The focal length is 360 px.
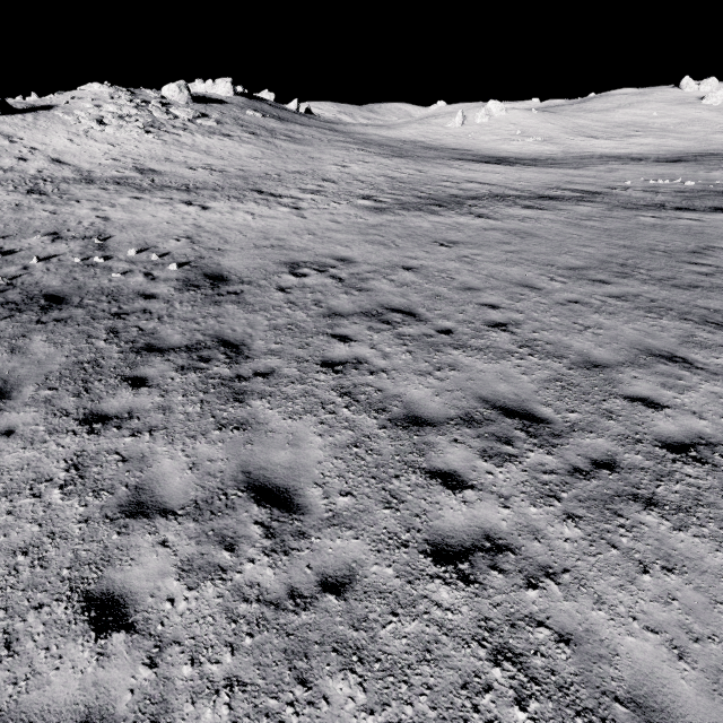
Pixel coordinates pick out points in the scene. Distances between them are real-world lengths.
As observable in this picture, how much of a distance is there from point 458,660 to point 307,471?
106 inches

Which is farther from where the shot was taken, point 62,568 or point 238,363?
point 238,363

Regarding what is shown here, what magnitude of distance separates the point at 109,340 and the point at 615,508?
973cm

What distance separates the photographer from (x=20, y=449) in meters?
5.42

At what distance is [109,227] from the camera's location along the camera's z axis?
15359 millimetres

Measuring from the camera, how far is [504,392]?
656 cm

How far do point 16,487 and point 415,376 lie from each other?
6.21 m

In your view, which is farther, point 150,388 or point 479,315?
point 479,315

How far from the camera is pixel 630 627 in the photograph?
3570 mm

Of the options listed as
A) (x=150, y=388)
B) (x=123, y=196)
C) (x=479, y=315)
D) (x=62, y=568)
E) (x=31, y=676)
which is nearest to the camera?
(x=31, y=676)

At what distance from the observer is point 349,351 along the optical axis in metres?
7.65

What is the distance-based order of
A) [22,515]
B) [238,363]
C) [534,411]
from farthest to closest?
1. [238,363]
2. [534,411]
3. [22,515]

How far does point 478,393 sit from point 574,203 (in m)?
18.6

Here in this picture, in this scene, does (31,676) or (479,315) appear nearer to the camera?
(31,676)

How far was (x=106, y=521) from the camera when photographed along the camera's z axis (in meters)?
4.48

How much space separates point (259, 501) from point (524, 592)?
3.25 meters

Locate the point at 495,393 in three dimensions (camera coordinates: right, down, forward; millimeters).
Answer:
(2419, 582, 6531)

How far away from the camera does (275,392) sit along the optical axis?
654 cm

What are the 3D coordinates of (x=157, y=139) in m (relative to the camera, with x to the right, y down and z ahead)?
(-17.90, -19.49, 31.73)

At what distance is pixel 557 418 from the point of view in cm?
600

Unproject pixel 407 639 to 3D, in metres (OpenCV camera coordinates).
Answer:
(0.44, 2.68, 3.48)

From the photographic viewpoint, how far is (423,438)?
5629 millimetres

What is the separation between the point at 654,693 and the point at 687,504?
2491mm
